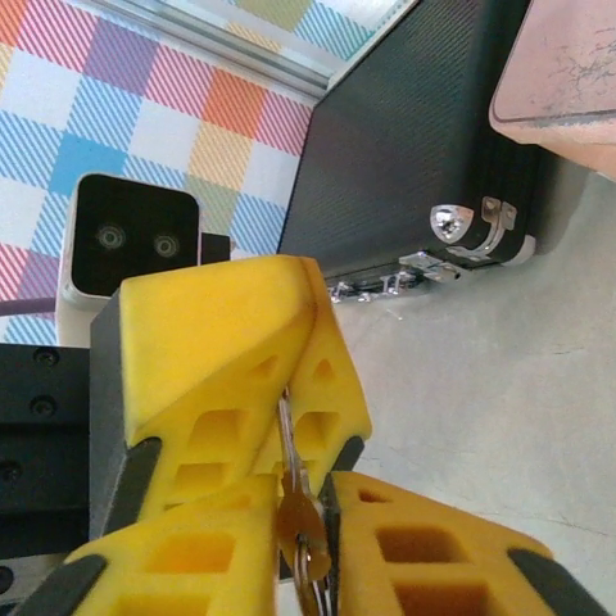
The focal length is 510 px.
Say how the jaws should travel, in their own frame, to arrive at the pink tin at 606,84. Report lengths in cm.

9.8 centimeters to the right / 6.7 centimeters up / 11.0 centimeters forward

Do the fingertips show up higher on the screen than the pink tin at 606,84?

no

